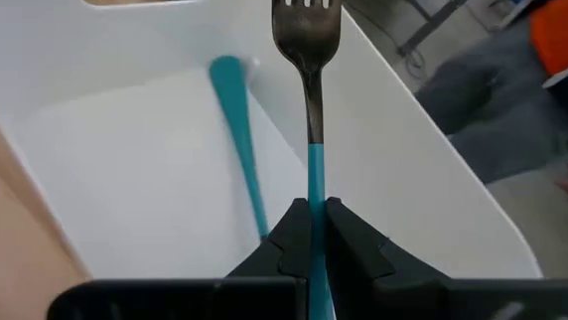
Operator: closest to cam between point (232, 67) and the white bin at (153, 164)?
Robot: It looks like the white bin at (153, 164) is nearer.
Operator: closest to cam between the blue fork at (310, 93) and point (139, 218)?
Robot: It looks like the blue fork at (310, 93) is nearer.
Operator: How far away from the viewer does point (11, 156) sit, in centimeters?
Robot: It's 12.7 centimeters away.
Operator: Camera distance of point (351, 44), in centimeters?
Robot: About 14.2 centimeters from the camera.
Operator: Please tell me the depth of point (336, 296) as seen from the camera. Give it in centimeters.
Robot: About 8.9 centimeters from the camera.
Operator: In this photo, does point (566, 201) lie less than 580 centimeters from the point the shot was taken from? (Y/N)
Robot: Y
